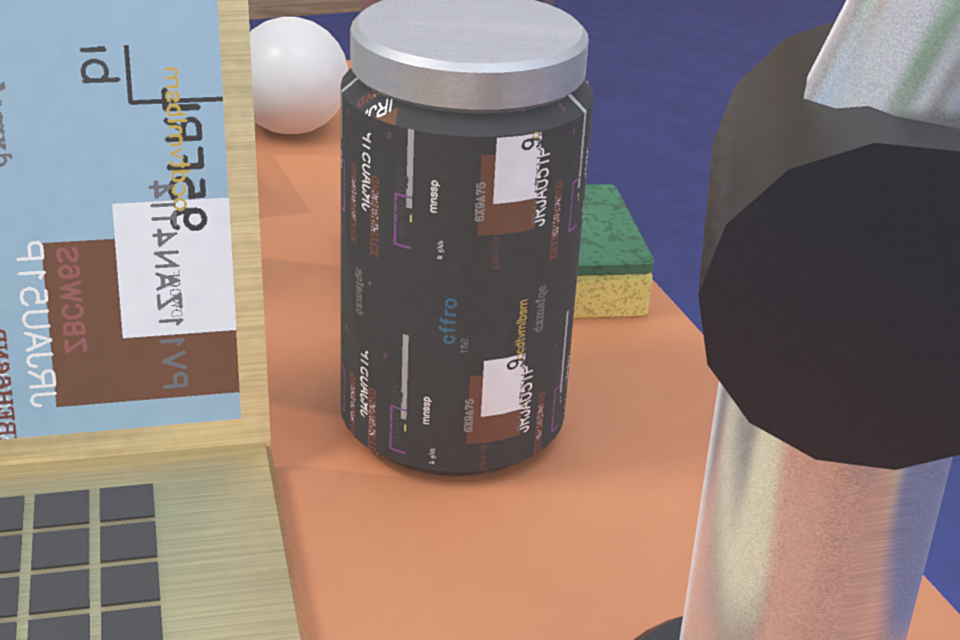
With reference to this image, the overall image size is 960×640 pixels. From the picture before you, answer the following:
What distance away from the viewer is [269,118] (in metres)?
0.700

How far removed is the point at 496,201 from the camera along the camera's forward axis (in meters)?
0.425

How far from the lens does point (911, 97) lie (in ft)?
0.804

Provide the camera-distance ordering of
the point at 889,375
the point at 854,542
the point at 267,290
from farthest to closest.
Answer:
the point at 267,290
the point at 854,542
the point at 889,375

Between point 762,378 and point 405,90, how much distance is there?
187 mm

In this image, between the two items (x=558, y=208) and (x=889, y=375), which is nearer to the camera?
(x=889, y=375)

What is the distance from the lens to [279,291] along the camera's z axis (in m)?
0.583

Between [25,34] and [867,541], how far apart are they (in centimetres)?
27.7

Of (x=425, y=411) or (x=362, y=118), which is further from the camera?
(x=425, y=411)

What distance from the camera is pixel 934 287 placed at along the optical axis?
0.810 ft

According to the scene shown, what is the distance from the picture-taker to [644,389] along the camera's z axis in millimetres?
533

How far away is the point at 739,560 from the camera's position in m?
0.301

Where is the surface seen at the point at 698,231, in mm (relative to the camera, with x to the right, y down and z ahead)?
(371, -150, 2472)

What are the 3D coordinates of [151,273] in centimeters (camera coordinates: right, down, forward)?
(-10.1, -1.4, 44.7)

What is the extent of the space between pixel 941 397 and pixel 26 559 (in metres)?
0.269

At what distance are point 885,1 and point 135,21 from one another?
0.816 feet

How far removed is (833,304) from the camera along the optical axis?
25.2 centimetres
